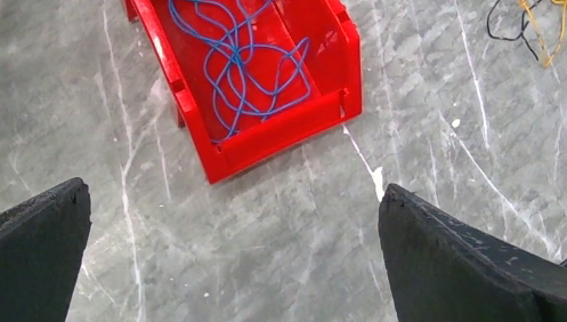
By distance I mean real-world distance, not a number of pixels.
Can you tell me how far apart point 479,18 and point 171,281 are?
329 millimetres

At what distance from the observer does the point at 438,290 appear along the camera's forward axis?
0.10m

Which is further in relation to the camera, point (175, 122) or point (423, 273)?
point (175, 122)

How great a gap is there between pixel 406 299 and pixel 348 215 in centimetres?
24.6

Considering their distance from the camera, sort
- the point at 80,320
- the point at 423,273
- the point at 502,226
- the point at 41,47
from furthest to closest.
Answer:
1. the point at 502,226
2. the point at 41,47
3. the point at 80,320
4. the point at 423,273

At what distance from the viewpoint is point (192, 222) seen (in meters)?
0.35

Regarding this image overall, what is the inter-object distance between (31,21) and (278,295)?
10.58 inches

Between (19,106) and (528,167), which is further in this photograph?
(528,167)

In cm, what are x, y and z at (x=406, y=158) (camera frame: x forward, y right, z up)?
(38.8, 9.5, 0.3)

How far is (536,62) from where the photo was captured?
42.7 centimetres

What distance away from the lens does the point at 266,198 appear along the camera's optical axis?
361 millimetres

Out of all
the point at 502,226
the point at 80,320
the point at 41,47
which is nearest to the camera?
the point at 80,320

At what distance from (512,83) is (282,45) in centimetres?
19.8

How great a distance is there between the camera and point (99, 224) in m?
0.33

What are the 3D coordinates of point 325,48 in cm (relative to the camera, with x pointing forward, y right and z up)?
(33.8, 2.9, 7.8)

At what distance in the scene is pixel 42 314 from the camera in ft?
0.38

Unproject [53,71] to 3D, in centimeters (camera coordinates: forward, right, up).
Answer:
(34.5, -16.8, 6.5)

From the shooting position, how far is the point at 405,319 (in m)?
0.13

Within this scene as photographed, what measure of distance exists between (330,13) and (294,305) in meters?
0.20

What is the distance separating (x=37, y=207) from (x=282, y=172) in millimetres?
259

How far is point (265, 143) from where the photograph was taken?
32.8cm

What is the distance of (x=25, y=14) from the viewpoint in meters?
0.35

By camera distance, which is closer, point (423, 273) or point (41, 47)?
point (423, 273)
